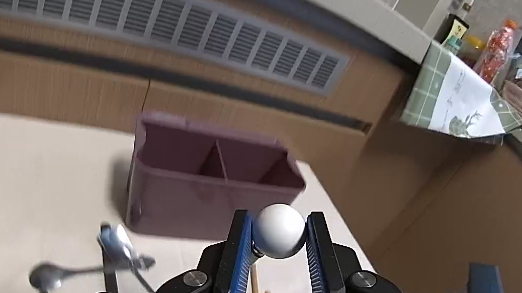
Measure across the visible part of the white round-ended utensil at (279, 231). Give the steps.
True span ≈ 2.1 cm
Edge pixels: (279, 203), (279, 259)
Span in the image = 259 − 203 = 56 px
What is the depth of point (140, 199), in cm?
27.3
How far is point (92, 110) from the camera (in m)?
0.379
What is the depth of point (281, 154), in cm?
39.0
